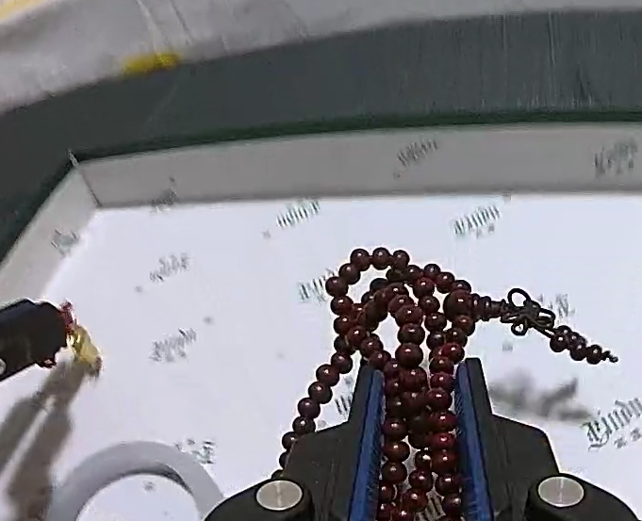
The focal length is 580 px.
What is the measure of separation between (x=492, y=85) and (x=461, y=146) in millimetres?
115

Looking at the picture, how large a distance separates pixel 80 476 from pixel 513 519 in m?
0.150

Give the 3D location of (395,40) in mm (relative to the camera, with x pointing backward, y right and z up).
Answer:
(-371, 47, 149)

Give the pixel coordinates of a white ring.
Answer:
[139,462]

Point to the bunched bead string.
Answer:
(412,362)

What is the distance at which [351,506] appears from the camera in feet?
0.243

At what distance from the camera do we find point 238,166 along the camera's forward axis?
0.243m

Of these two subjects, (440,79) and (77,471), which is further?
(440,79)

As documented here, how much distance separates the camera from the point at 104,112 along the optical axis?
433mm

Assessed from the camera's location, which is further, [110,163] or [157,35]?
[157,35]

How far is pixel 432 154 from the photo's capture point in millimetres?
209

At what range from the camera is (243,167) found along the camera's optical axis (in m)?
0.243

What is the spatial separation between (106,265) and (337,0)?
0.276 metres

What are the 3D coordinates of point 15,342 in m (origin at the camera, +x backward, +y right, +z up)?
(-0.167, -0.100, -0.027)

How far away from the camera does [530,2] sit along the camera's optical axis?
14.06 inches

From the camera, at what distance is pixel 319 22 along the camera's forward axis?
0.424 meters

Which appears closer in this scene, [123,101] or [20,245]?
[20,245]

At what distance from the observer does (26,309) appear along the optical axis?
18.0 centimetres

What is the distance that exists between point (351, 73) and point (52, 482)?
0.930ft
